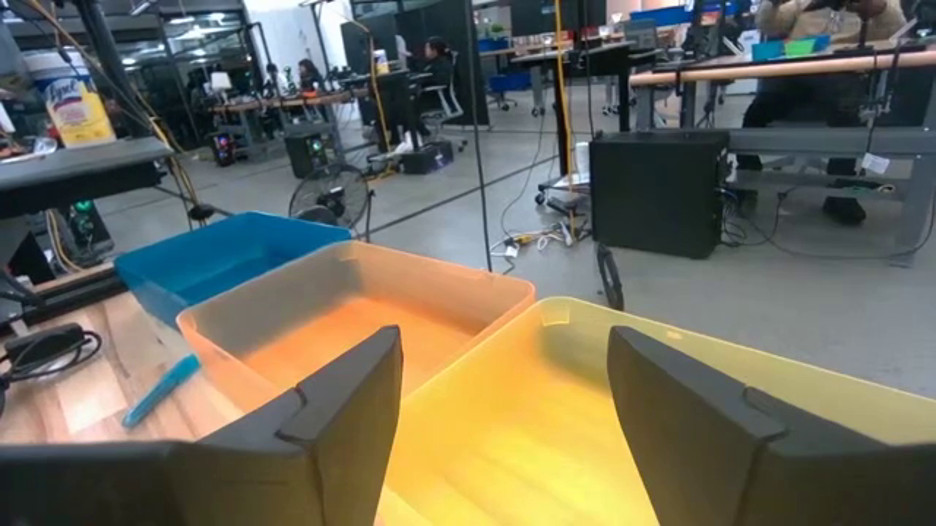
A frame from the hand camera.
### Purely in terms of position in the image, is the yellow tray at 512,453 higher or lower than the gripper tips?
lower

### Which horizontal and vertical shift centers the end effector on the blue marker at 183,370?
left by 269 millimeters; down by 187 millimeters

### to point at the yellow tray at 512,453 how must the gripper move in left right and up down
right by 20 millimeters; down by 160 millimeters

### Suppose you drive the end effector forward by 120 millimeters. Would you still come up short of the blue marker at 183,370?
yes

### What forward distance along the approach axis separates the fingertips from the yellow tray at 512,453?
around 142 millimeters

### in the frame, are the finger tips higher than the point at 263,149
no

